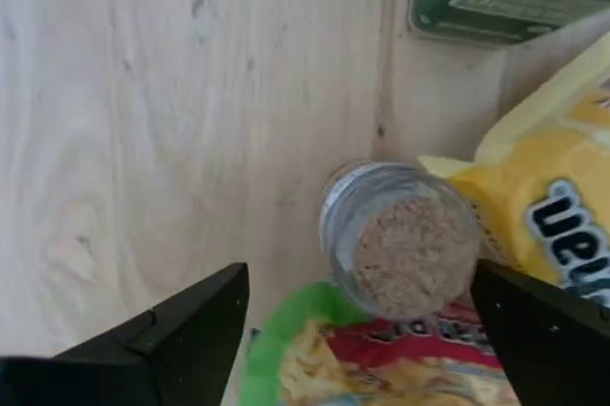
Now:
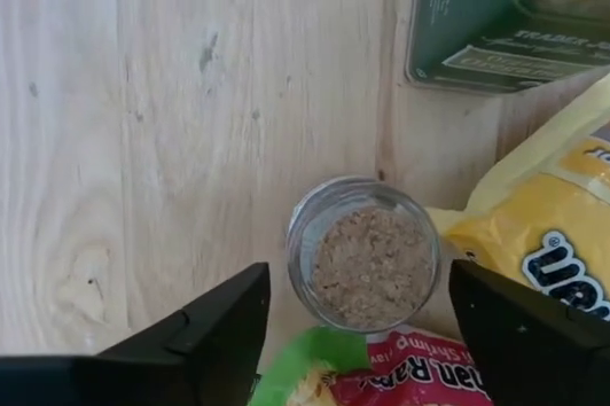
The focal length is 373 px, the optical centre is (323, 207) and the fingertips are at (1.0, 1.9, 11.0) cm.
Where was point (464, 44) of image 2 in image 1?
out of view
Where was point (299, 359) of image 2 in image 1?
[298, 314]
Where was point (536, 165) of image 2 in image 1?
[542, 115]
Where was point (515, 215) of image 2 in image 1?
[521, 164]
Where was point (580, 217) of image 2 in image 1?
[587, 166]
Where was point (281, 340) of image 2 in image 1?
[279, 296]
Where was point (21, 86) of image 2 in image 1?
out of view
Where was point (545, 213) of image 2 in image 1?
[551, 163]
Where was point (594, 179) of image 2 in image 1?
[602, 129]
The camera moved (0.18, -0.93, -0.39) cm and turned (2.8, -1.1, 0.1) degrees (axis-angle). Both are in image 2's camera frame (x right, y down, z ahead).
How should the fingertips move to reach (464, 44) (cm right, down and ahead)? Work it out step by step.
Same point in image 1: out of view, so can't triangulate
Depth: about 9.2 cm
Right of the camera = (x - centre x) * depth / focal length = (464 - 323) * 9.2 / 373 = 3.5 cm
Down from the camera = (y - centre y) * depth / focal length = (44 - 207) * 9.2 / 373 = -4.0 cm
From the fingertips = (right, down, depth) - fingertips = (3.5, -4.0, 9.2) - (1.0, 1.9, 11.0) = (2.5, -5.9, -1.8) cm
Between the fingers? no
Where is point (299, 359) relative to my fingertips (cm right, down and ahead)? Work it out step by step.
Same point in image 1: (298, 314)
Lens distortion: small
Without the rotation = (298, 314) rotated by (-2.8, 1.1, -0.1) degrees = (305, 334)
Parallax in y = 334 - 359 = -25 px
Pixels from centre = 334 - 207 = 127 px
Depth = (focal length * move down - pixels from centre * move ahead) / parallax = (373 * (-0.93) - 127 * (-0.39)) / (-25) = (-346.89 - (-49.53)) / (-25) = -297.36 / (-25) = 11.9 cm
Right of the camera = (x - centre x) * depth / focal length = (299 - 323) * 11.9 / 373 = -0.8 cm
Down from the camera = (y - centre y) * depth / focal length = (359 - 207) * 11.9 / 373 = 4.8 cm
From the fingertips = (right, down, depth) - fingertips = (-0.8, 4.8, 11.9) - (1.0, 1.9, 11.0) = (-1.8, 2.9, 0.9) cm
Between the fingers? no
